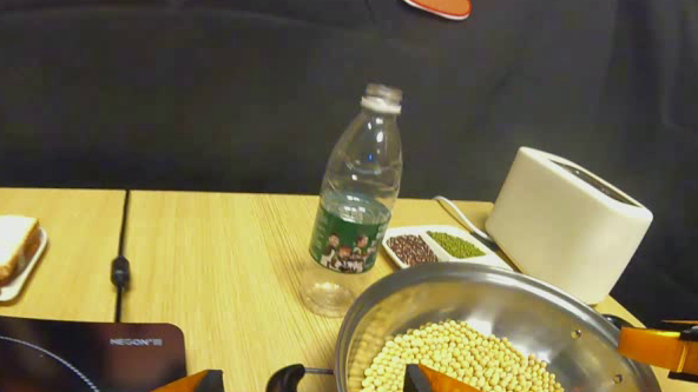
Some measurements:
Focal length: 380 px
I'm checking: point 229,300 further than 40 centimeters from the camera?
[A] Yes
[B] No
B
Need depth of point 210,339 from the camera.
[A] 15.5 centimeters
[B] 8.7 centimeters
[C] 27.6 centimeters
C
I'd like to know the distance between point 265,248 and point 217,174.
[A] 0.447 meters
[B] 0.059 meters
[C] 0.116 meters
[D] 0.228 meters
D
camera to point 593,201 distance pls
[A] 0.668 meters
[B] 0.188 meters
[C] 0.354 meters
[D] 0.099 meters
C
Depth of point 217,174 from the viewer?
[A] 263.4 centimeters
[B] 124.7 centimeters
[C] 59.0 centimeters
C
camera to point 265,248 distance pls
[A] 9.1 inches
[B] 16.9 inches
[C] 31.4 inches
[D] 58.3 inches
B
